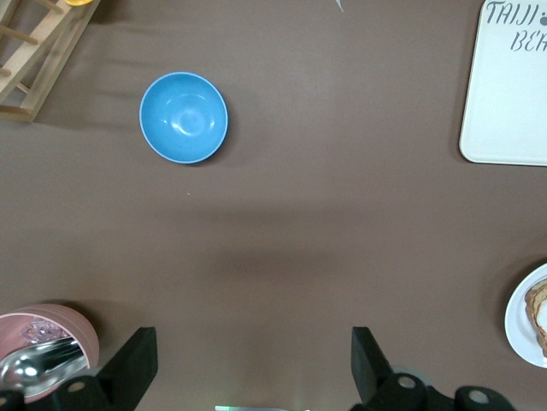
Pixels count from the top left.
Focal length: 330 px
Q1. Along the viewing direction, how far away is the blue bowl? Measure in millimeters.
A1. Roughly 533 millimetres

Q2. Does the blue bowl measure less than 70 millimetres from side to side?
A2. No

